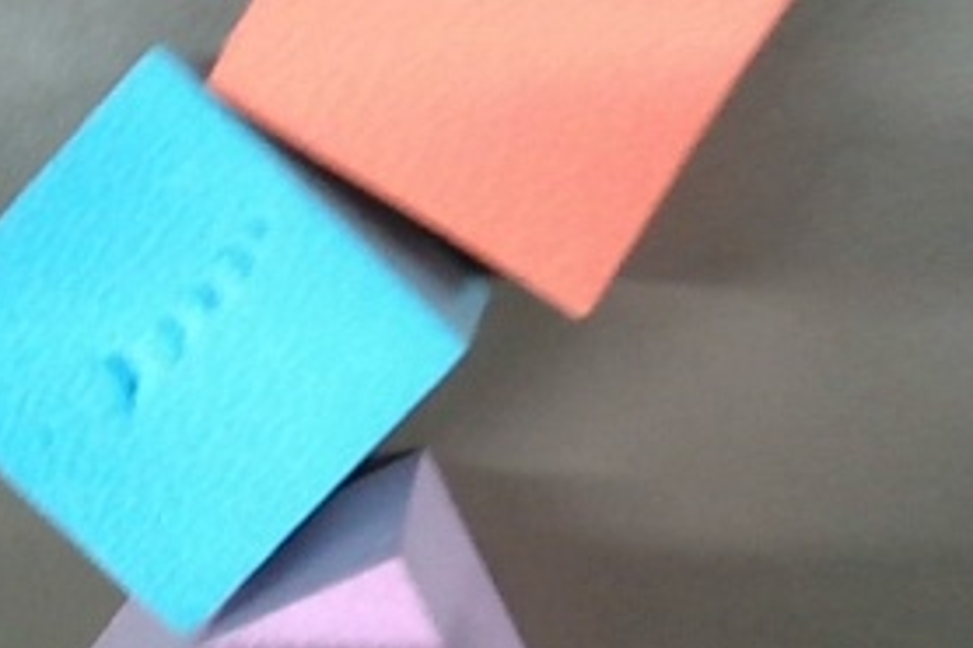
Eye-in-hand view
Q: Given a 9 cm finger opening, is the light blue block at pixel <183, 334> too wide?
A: No.
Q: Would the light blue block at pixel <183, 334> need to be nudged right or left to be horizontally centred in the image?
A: Right.
